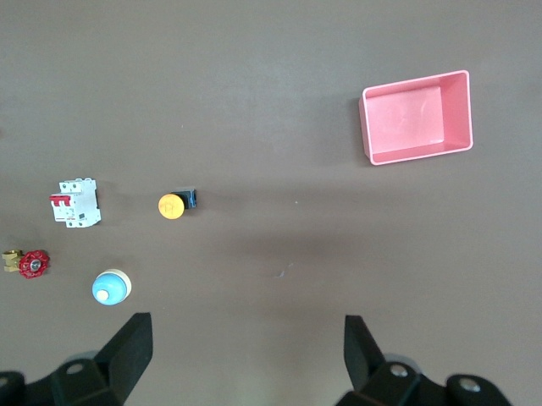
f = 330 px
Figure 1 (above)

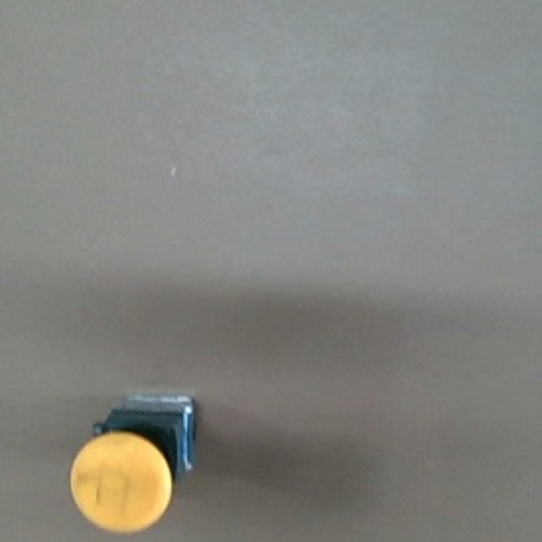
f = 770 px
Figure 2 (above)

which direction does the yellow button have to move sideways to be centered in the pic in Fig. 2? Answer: right
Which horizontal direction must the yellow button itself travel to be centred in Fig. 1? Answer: right
